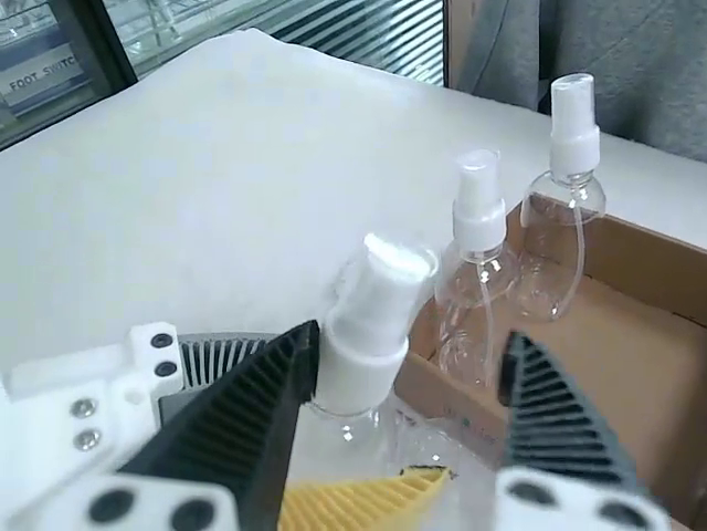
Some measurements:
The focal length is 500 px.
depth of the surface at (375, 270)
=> 12.1 centimeters.
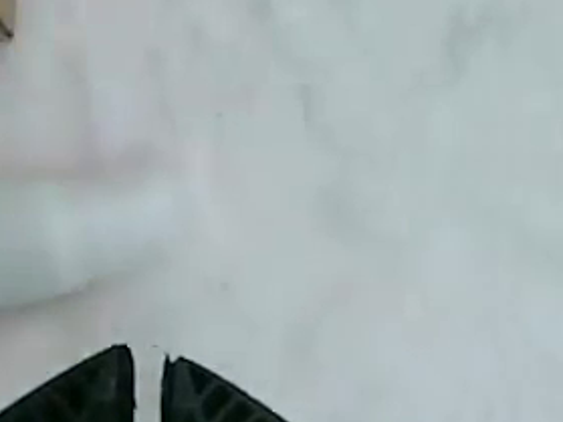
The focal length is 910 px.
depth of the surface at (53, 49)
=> 19.1 centimeters.
